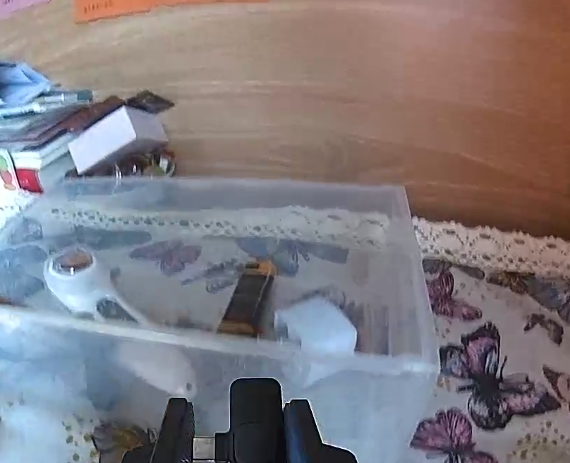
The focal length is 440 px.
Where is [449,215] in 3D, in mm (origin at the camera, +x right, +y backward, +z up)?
(165, -416, 20)

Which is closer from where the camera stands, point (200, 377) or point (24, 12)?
point (200, 377)

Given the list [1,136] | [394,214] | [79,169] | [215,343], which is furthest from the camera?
[79,169]

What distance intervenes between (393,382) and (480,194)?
1.011 feet

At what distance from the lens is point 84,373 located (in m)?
0.180

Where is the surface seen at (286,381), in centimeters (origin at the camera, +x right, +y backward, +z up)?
(0.1, -15.7, -5.6)

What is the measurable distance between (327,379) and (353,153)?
293 mm

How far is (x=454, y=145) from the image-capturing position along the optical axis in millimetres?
385

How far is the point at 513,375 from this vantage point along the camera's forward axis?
22.5 centimetres

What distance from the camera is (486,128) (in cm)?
37.0

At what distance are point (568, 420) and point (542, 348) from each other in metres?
0.060

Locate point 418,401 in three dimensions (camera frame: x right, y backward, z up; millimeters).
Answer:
(52, -151, -62)

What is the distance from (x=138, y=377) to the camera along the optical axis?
6.84 inches

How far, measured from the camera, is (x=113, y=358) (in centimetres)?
16.8

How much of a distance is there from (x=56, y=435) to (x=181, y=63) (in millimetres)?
345

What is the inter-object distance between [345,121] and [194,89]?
147 millimetres

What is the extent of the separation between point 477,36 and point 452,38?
2.4cm

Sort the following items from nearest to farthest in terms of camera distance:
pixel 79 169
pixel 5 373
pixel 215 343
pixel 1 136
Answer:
pixel 215 343, pixel 5 373, pixel 1 136, pixel 79 169

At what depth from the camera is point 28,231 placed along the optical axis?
0.894ft

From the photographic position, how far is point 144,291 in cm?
29.8

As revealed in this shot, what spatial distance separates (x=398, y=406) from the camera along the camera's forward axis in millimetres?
154

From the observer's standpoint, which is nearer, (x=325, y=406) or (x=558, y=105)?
(x=325, y=406)

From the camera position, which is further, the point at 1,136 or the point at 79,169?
the point at 79,169
